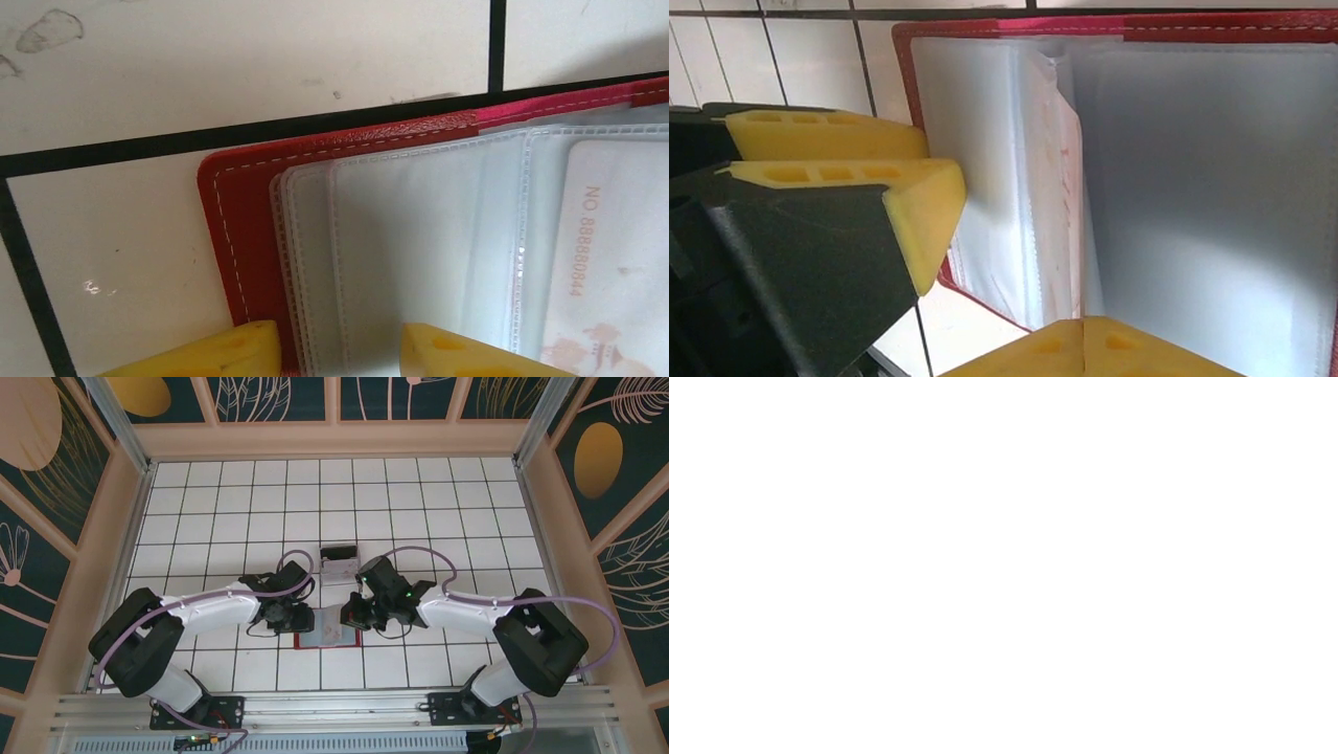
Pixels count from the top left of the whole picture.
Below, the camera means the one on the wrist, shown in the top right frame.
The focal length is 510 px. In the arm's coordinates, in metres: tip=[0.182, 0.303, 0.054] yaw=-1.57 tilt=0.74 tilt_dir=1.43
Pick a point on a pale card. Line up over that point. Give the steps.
Pale card: at (1070, 194)
Where the gripper would land: (1182, 267)
Error right in the image: about -0.031 m
Error up in the image: about 0.010 m
Image right, in the arm's axes = (cos(yaw), sin(yaw)) = (cos(-1.57), sin(-1.57)) = (0.001, -1.000)
Image up, in the arm's axes = (-sin(yaw), cos(yaw)) = (1.000, 0.001)
Move = error right * image right + error up * image up = -0.031 * (0.001, -1.000) + 0.010 * (1.000, 0.001) = (0.010, 0.031) m
Target = tip + move = (0.182, 0.303) + (0.010, 0.031) = (0.192, 0.334) m
Distance to move = sqrt(0.010^2 + 0.031^2) = 0.033 m
Lined up already (within 0.02 m)? 0.033 >= 0.02, so no
